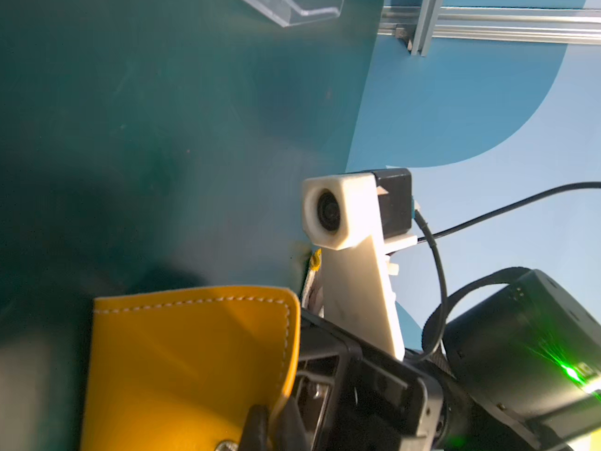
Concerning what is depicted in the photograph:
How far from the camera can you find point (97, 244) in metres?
0.084

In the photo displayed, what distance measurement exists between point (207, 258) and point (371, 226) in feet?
0.261

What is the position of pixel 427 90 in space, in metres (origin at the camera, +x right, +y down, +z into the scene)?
(0.247, -0.247, 0.659)

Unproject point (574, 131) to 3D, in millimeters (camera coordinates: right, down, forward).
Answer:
(474, -153, 610)

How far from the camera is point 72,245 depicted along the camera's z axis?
0.250ft

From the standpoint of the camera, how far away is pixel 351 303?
0.171 metres

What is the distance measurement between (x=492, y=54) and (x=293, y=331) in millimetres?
731

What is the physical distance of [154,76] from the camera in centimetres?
9.4

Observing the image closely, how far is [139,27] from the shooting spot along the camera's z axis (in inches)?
3.34

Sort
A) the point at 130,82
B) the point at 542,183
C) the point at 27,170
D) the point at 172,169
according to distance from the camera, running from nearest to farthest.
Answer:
the point at 27,170, the point at 130,82, the point at 172,169, the point at 542,183

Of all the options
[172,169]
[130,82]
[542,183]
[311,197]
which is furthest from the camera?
[542,183]

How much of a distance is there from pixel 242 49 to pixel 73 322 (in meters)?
0.123

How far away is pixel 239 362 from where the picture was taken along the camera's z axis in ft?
0.299

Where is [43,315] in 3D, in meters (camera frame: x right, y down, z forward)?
(-0.065, 0.021, 0.071)

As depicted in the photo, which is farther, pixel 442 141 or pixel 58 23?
pixel 442 141

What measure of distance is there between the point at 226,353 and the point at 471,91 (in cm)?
70.7

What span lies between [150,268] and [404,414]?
120 millimetres

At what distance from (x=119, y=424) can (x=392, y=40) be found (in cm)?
75.4

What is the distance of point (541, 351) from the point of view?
16.4 centimetres

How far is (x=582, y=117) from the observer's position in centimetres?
60.9

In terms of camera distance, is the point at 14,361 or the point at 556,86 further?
the point at 556,86

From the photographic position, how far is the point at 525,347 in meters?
0.168

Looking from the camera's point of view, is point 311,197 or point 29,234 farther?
point 311,197
